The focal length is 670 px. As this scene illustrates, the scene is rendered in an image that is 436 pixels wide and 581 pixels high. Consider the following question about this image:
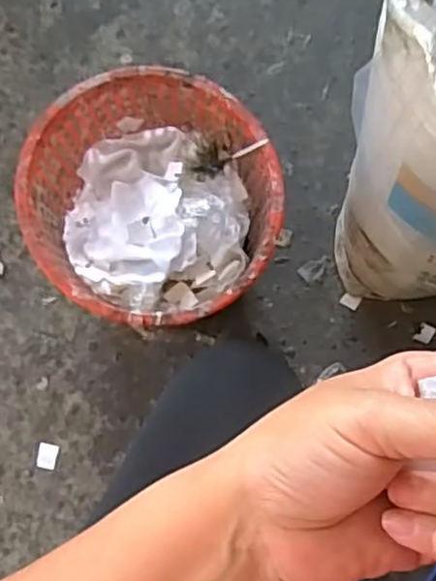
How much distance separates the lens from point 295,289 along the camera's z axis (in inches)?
40.13

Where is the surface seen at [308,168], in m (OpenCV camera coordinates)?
(0.145, -0.179, 1.071)

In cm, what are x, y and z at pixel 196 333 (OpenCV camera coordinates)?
(-2.8, 6.8, 98.7)

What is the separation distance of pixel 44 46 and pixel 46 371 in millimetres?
482

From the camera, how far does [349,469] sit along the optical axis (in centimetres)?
19.2

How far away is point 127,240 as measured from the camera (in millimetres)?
845

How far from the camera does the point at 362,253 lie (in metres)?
0.966

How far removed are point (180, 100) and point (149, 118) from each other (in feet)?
0.196

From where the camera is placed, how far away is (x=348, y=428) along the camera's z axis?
193mm

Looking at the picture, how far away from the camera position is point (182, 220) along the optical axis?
82.1cm

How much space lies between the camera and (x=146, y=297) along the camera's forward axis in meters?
0.792

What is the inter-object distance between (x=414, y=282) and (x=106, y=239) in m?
0.407

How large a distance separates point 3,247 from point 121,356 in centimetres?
22.9

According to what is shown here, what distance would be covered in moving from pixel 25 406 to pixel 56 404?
4.3 cm

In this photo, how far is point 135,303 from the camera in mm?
788

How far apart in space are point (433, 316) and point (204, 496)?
0.853 metres

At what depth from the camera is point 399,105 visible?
27.02 inches

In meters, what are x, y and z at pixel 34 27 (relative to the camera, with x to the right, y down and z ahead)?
(-0.258, -0.371, 1.122)
